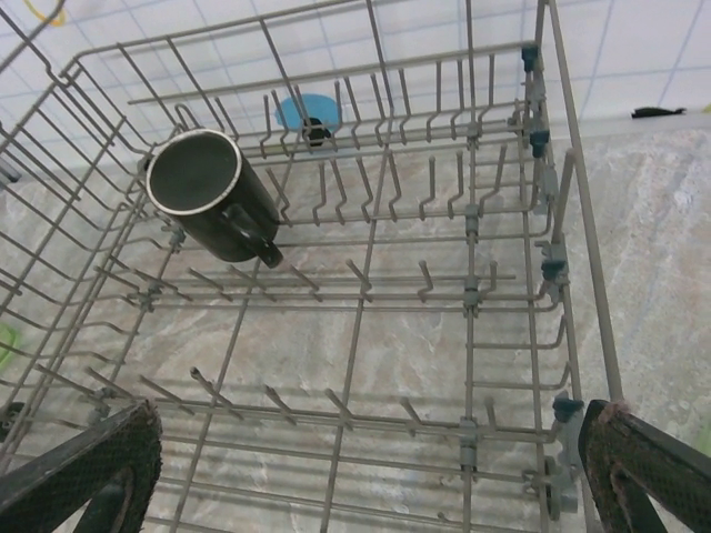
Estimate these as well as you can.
Suppose you trimmed away the left half of the picture. Would most of the black mug remain? Answer: no
A hand reaching in from which edge of the photo is more likely to knock the black mug, left or right? Answer: left
